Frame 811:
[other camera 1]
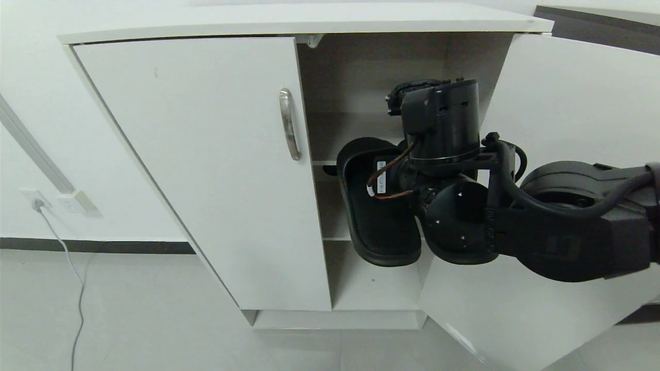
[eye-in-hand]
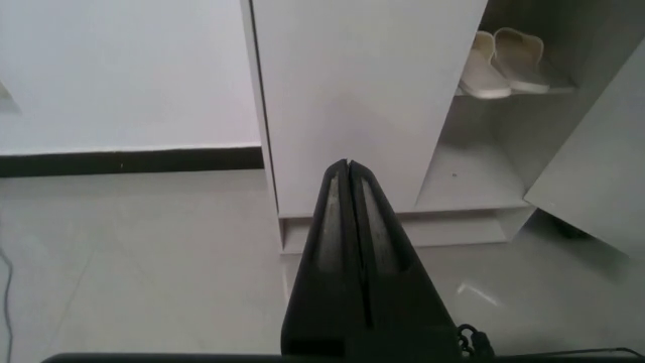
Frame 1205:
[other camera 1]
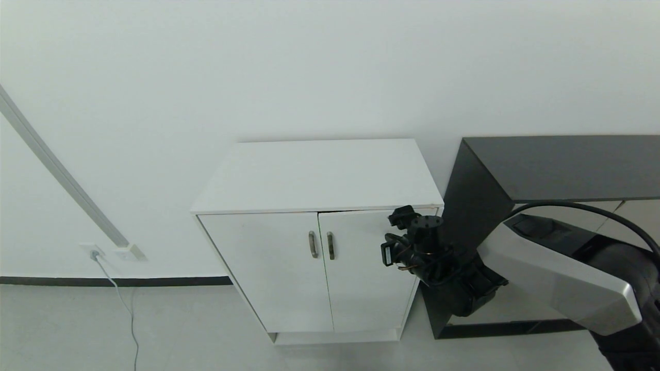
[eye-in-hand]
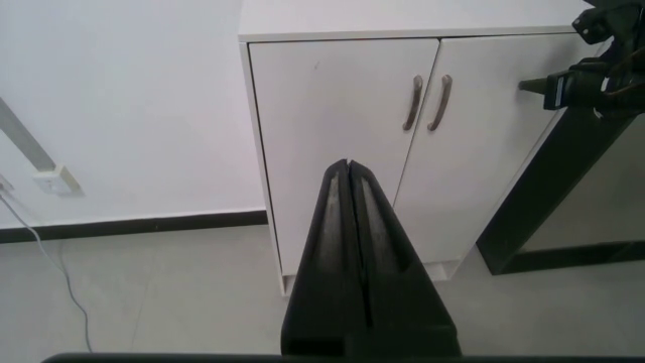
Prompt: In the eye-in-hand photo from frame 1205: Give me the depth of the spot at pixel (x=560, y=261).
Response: 109.3 cm

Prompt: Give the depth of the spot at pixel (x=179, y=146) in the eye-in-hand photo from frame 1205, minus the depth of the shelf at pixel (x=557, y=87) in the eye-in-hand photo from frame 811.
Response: 33.1 cm

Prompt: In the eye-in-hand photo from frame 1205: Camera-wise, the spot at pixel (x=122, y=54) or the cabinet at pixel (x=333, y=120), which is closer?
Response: The cabinet at pixel (x=333, y=120)

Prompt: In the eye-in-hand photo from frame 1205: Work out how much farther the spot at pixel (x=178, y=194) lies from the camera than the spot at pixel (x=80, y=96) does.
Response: 26.6 cm

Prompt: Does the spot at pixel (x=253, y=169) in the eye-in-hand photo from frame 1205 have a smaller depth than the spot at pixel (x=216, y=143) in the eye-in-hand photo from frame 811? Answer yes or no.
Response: No

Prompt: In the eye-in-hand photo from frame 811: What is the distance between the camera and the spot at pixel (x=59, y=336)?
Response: 60.6 cm

